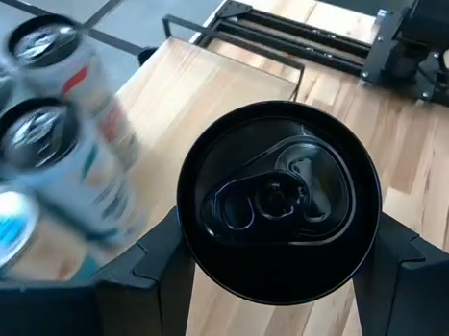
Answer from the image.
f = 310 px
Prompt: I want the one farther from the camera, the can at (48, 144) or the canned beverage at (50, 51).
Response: The canned beverage.

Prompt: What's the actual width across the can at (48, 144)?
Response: 2.2 in.

